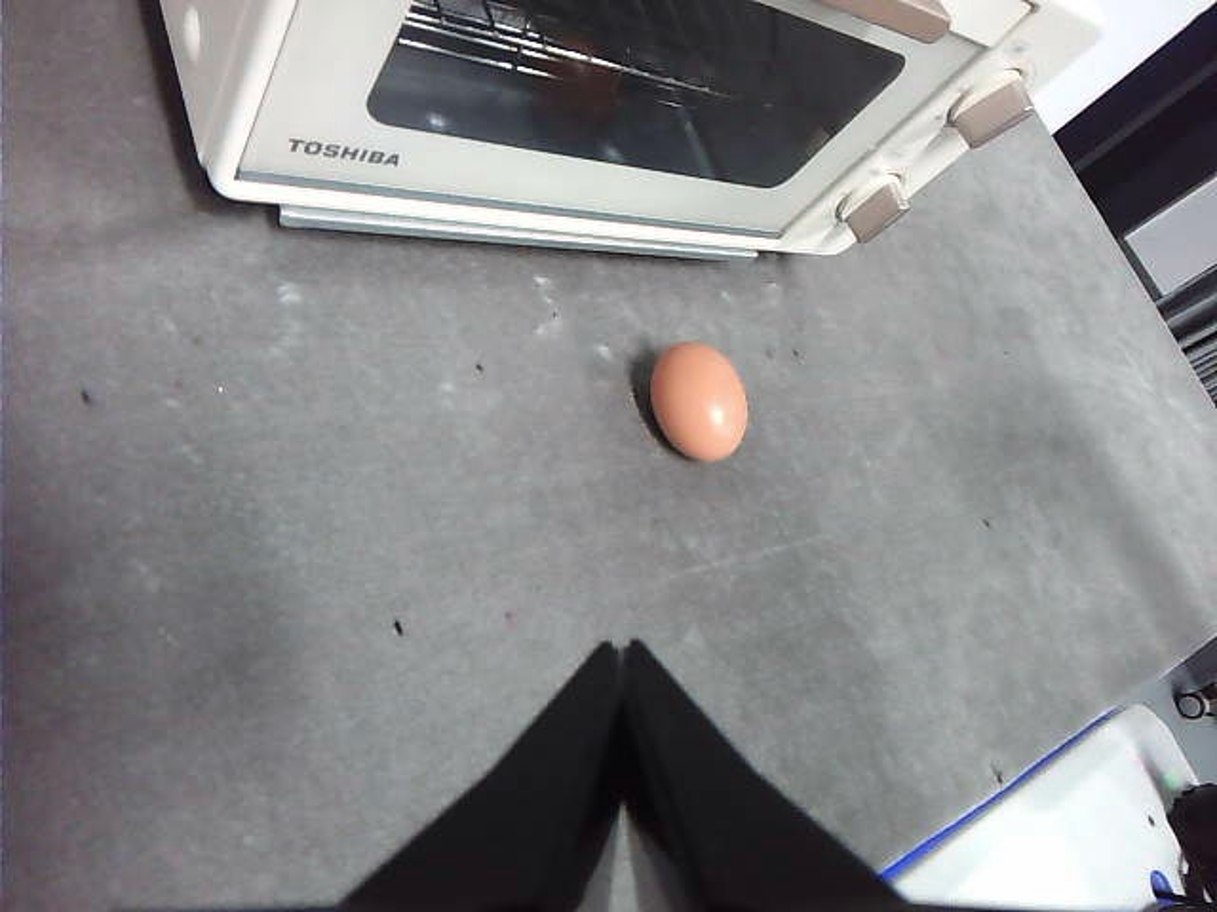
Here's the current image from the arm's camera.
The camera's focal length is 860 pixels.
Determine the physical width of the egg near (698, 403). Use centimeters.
roughly 5 cm
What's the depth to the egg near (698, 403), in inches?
It's roughly 16 in from the lens.
